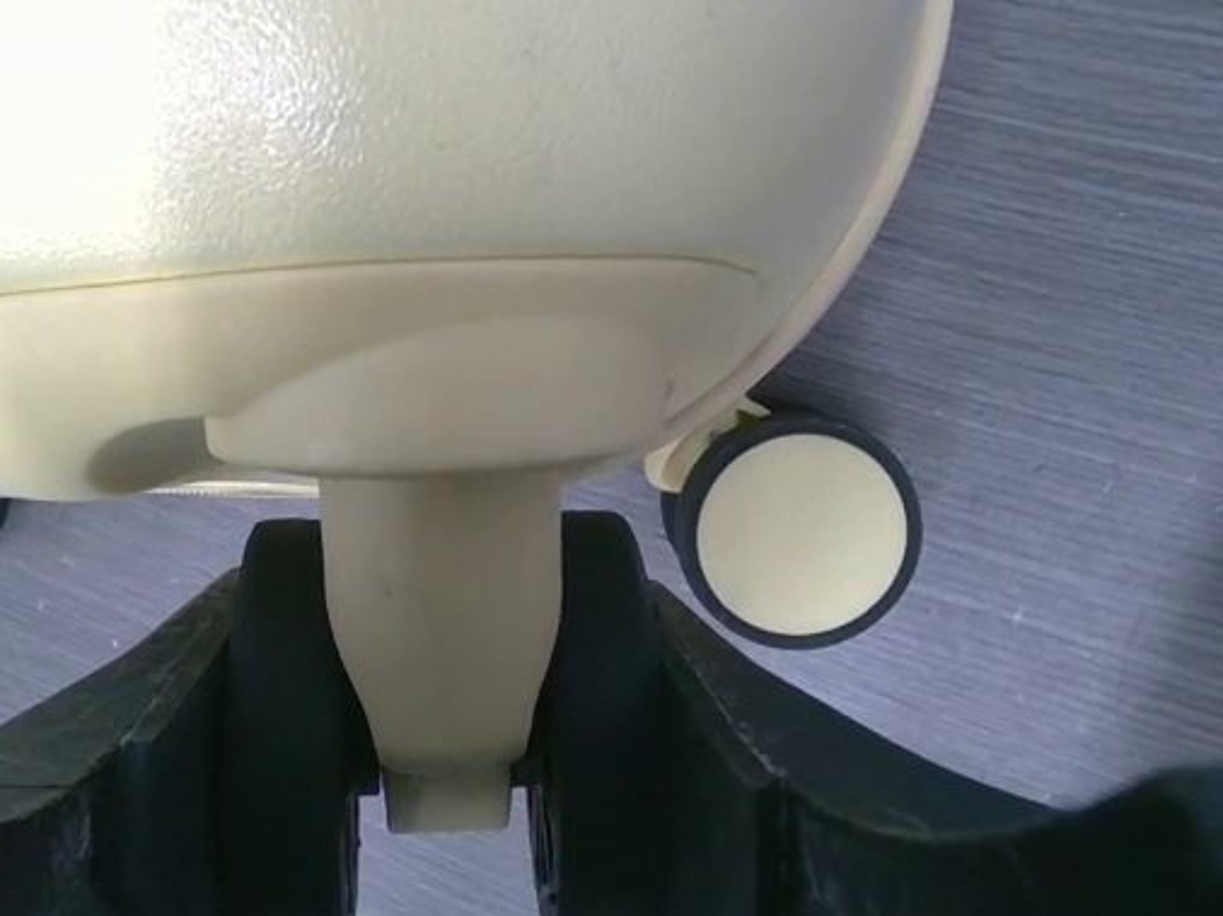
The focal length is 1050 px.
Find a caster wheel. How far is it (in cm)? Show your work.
Location: (798, 513)
Endpoints: (688, 576), (909, 485)
Size in the image = √((909 − 688)² + (576 − 485)²) = 239 px
Real size ≈ 5.6 cm
Distance = focal length × real size / size in the image = 1050 × 5.6 / 239 = 24.6 cm
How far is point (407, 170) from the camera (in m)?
0.09
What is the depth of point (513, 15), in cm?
8.5
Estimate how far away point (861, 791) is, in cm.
7.4
